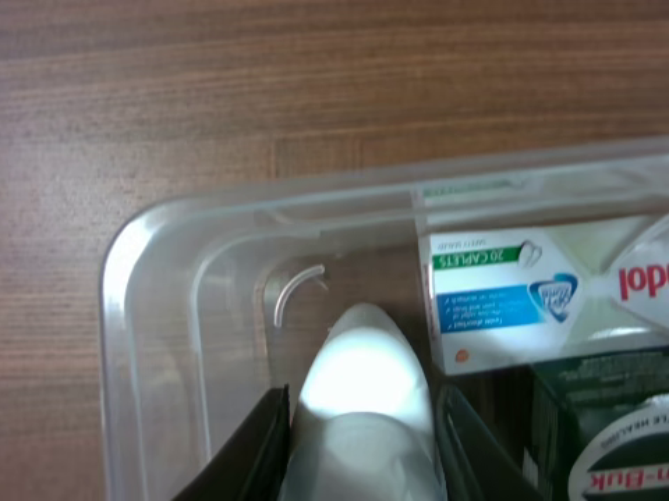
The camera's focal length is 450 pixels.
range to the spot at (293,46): 0.201 m.
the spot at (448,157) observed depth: 0.194 m.
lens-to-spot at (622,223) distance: 0.156 m.
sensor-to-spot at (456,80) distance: 0.197 m.
